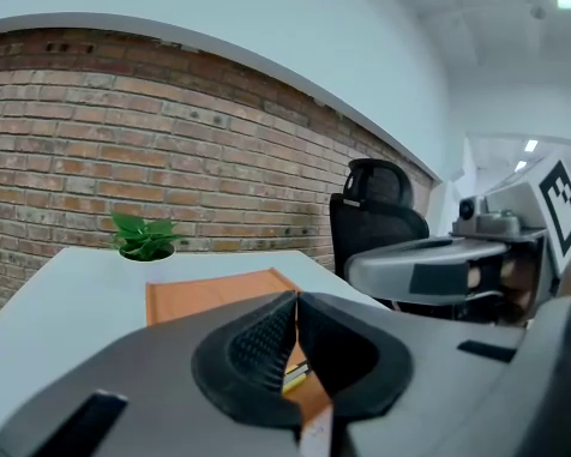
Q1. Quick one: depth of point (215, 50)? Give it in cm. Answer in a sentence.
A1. From the viewpoint of this photo, point (215, 50) is 43.5 cm away.

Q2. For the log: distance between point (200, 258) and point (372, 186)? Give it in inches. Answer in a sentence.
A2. A straight line from point (200, 258) to point (372, 186) would be 24.5 in long.

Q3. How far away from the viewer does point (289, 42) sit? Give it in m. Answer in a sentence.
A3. Point (289, 42) lies at roughly 0.480 m from the camera.

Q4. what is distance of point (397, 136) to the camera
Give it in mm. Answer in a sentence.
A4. Point (397, 136) sits 989 mm from the camera.

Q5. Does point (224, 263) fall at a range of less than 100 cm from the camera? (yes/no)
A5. Yes.

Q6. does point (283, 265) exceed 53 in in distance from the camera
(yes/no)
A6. No.

